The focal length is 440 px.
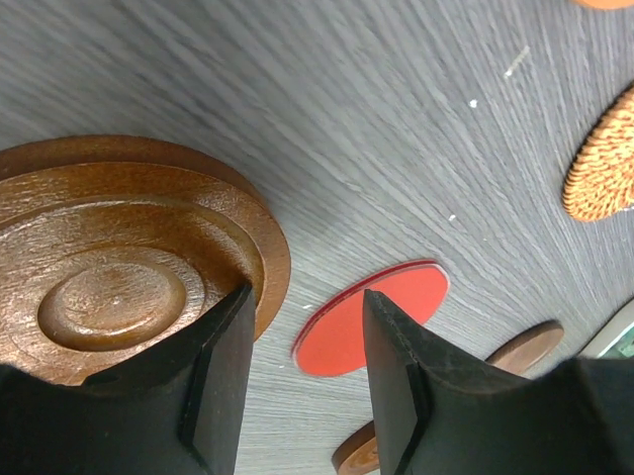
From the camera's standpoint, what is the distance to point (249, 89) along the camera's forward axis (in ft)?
0.355

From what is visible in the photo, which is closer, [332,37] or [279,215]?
[332,37]

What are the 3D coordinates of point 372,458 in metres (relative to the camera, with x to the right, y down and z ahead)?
(0.048, 0.193, 0.378)

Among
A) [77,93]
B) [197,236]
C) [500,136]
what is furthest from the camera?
[500,136]

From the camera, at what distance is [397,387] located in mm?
84

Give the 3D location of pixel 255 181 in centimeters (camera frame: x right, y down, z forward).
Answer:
(-1.8, -1.6, 12.9)

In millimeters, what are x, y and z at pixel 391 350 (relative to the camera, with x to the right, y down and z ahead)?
(15, 23, 90)

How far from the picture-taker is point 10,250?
0.098 meters

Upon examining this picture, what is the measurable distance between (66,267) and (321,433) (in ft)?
0.806

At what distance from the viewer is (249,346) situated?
13.4cm

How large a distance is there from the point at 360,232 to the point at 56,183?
104mm

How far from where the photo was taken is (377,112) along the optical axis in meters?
0.131

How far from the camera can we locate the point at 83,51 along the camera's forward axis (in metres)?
0.087

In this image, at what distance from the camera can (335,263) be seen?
17.4 centimetres

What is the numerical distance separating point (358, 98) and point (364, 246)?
0.219 feet

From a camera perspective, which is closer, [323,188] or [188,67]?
[188,67]

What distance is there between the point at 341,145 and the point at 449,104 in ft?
0.128

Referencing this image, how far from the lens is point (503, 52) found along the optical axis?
5.33 inches

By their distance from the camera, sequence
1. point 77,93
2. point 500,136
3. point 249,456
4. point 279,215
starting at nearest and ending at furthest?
point 77,93 < point 279,215 < point 500,136 < point 249,456

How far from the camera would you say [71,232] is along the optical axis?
0.102m

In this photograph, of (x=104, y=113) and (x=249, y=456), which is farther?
(x=249, y=456)

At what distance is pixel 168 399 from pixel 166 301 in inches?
3.11

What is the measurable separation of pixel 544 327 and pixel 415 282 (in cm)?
20.5
